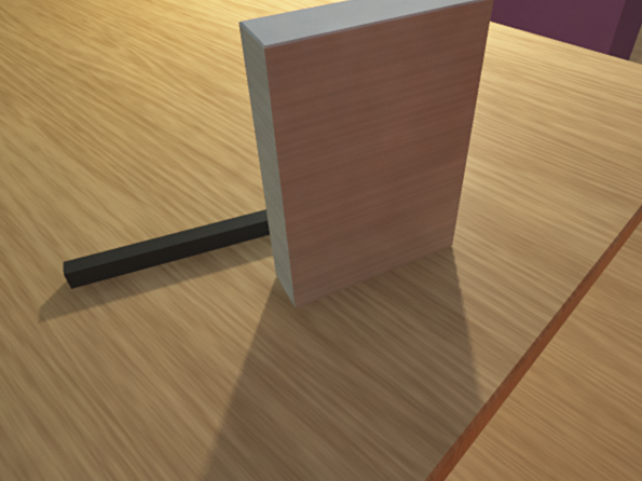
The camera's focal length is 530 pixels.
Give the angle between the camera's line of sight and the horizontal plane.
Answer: Around 43°
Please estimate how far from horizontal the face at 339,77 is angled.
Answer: Around 90°
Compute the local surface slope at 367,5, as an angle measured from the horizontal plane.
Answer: Around 0°
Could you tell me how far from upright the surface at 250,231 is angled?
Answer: Around 1°
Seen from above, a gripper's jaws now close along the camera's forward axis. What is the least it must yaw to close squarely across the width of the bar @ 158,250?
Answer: Around 20°
